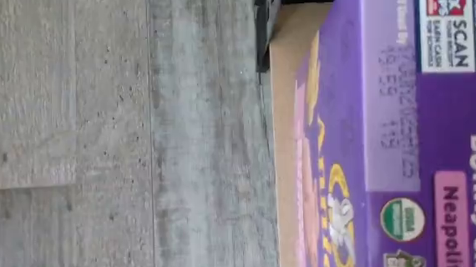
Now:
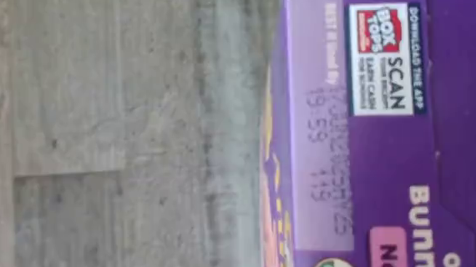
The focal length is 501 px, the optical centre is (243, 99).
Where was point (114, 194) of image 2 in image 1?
[64, 210]
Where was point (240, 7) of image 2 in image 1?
[196, 18]
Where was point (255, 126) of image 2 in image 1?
[210, 139]
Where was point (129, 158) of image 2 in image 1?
[79, 173]
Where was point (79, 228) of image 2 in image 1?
[27, 243]
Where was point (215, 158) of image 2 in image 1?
[168, 172]
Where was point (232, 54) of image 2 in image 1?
[188, 66]
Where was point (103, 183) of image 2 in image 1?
[52, 198]
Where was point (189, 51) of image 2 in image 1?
[144, 63]
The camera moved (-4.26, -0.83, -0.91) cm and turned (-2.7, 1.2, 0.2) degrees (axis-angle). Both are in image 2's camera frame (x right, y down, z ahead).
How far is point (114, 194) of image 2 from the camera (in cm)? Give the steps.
Same point in image 1: (64, 210)
Lens distortion: small
Corrected for the turn = (64, 210) rotated by (2.7, -1.2, -0.2) degrees = (54, 187)
Shift in x = 54 - 114 = -60 px
Pixels from centre = 54 - 243 = -189 px
Depth = (focal length × move right - pixels from centre × move ahead) / shift = (501 × (-4.26) - (-189) × (-0.91)) / (-60) = (-2134.26 - 171.99) / (-60) = -2306.25 / (-60) = 38.4 cm
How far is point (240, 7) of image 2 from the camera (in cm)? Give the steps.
Same point in image 1: (196, 18)
Lens distortion: small
Corrected for the turn = (196, 18) rotated by (2.7, -1.2, -0.2) degrees = (185, -6)
Shift in x = 185 - 240 = -55 px
Pixels from centre = 185 - 243 = -58 px
Depth = (focal length × move right - pixels from centre × move ahead) / shift = (501 × (-4.26) - (-58) × (-0.91)) / (-55) = (-2134.26 - 52.78) / (-55) = -2187.04 / (-55) = 39.8 cm
